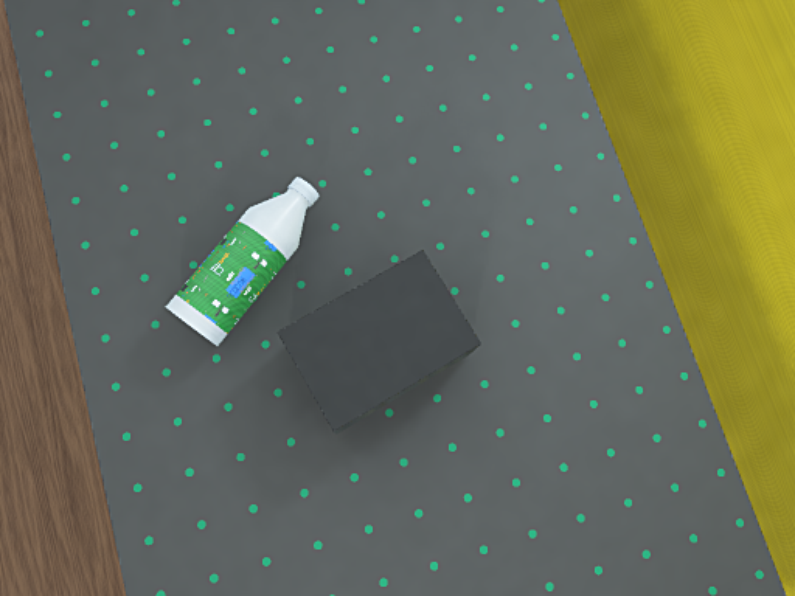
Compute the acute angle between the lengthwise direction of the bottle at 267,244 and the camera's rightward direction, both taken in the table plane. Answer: 54 deg
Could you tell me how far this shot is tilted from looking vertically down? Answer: 13 deg
